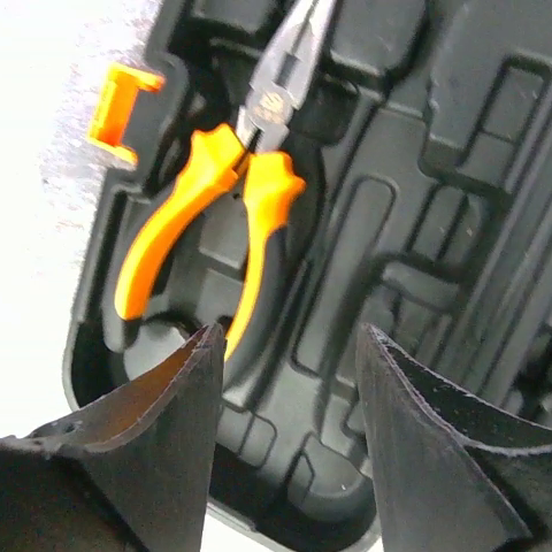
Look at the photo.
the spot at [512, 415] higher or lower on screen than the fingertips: lower
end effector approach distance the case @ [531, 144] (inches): 2
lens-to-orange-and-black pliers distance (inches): 7
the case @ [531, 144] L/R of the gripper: right
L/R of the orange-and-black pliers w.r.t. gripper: left
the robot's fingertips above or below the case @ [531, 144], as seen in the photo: below
